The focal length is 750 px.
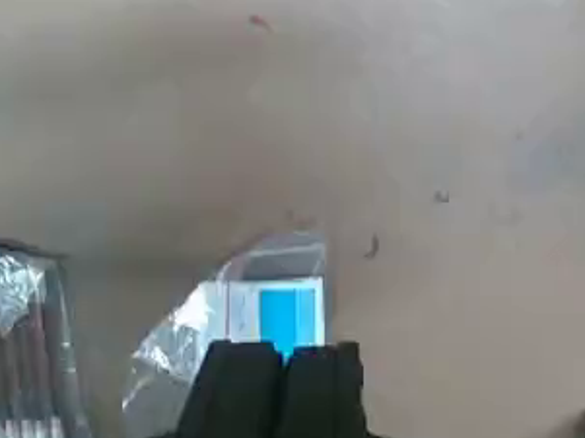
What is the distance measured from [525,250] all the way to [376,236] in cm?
6.3

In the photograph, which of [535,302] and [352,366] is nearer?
[352,366]

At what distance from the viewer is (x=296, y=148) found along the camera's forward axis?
30.1cm

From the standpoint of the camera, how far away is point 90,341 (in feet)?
1.055

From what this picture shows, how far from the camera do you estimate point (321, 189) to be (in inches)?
12.00

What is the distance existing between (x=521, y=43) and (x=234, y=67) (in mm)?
114

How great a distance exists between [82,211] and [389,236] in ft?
0.409

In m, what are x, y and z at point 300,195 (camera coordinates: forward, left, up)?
(0.305, -0.003, 0.010)

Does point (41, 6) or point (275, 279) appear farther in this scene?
point (275, 279)

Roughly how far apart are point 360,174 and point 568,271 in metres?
0.097

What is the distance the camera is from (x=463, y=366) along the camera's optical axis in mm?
324

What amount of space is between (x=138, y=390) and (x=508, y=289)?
161mm

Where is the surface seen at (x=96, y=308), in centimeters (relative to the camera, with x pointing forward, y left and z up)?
(31.8, 8.0, -3.6)

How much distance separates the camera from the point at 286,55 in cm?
29.1

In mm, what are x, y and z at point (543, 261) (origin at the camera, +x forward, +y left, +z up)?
(312, -105, -18)

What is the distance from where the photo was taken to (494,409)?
1.078 ft

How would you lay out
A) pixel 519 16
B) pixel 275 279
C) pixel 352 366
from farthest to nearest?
pixel 275 279
pixel 519 16
pixel 352 366

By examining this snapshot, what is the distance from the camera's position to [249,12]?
0.287m

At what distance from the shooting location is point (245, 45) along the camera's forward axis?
29.0 centimetres

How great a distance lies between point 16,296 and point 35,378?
3.7 cm

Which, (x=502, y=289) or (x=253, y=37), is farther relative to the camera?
(x=502, y=289)

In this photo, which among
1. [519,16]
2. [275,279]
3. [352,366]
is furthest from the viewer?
[275,279]

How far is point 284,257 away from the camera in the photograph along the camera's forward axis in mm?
312
